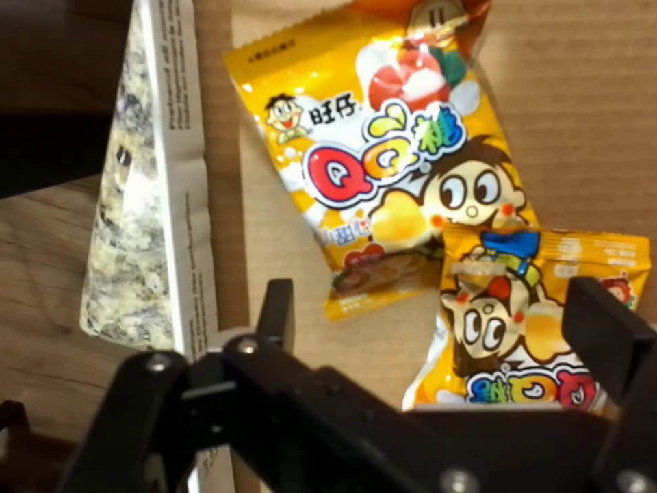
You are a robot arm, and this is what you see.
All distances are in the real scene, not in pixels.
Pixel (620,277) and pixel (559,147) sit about 0.057 m from each other.
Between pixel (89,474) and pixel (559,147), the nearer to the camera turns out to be pixel (89,474).
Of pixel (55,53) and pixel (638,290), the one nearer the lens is pixel (638,290).
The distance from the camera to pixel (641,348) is 0.122 m.
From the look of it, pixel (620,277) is 0.197 m from the camera.
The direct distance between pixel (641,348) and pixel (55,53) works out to 1.095 m.
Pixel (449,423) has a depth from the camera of 0.090 m.
